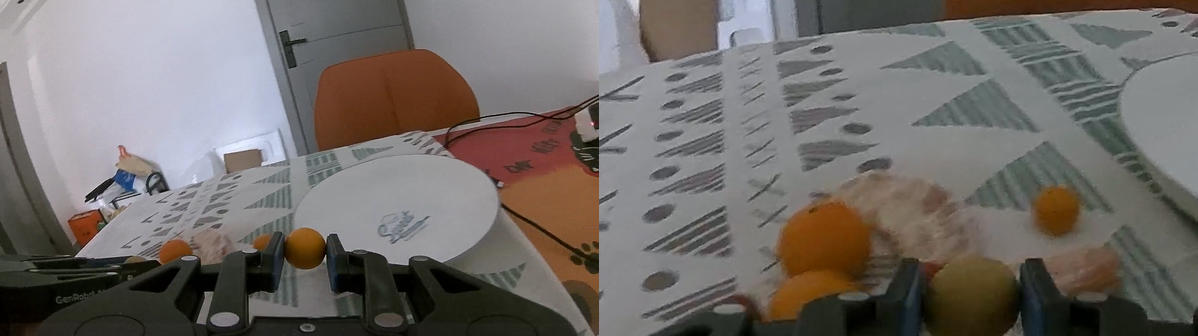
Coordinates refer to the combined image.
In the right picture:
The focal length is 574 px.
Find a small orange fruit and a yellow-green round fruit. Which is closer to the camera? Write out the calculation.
Small orange fruit: pixel (1057, 210), depth ≈ 28.5 cm
Yellow-green round fruit: pixel (971, 302), depth ≈ 13.3 cm
Comparison: 13.3 < 28.5
Answer: yellow-green round fruit
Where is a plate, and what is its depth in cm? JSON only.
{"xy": [1197, 116], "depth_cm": 36.4}
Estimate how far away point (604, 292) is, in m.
0.233
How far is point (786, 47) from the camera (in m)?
0.481
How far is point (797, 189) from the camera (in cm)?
30.4
